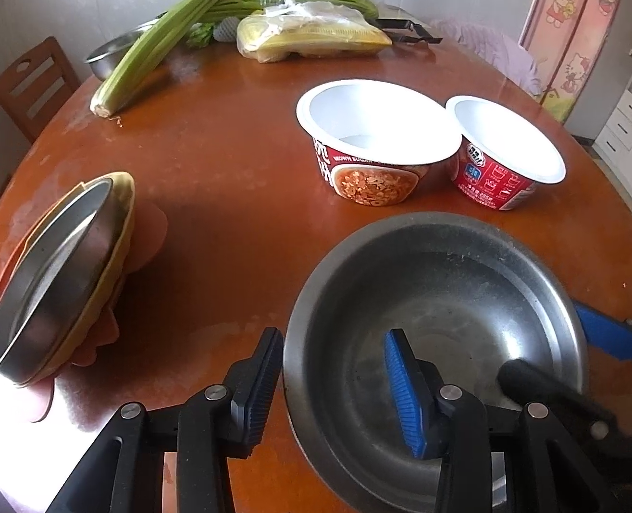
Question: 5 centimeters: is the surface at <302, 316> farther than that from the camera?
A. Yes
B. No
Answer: A

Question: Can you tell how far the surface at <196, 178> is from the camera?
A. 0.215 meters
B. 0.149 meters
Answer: A

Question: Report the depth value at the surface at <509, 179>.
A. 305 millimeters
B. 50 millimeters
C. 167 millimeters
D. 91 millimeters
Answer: C

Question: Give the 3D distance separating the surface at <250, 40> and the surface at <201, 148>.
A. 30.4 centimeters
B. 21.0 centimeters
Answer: B

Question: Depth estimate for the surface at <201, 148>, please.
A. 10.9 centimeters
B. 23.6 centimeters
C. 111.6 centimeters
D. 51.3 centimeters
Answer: B

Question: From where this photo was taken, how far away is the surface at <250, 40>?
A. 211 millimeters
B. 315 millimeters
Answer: B

